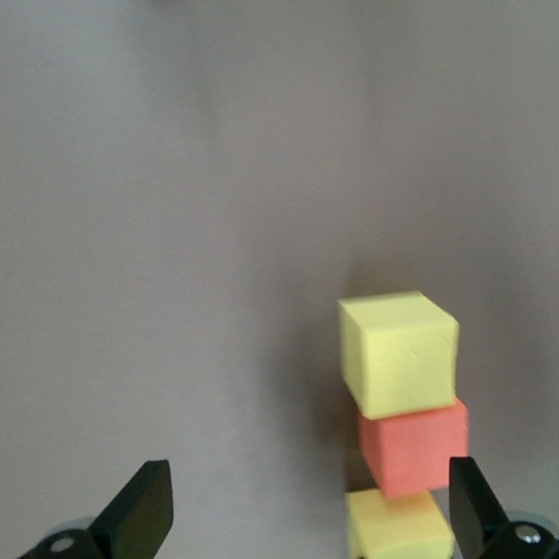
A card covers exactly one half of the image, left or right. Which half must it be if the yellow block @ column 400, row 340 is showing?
Left
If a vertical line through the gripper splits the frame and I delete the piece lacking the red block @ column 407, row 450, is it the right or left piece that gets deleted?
Left
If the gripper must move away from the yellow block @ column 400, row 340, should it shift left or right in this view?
Left
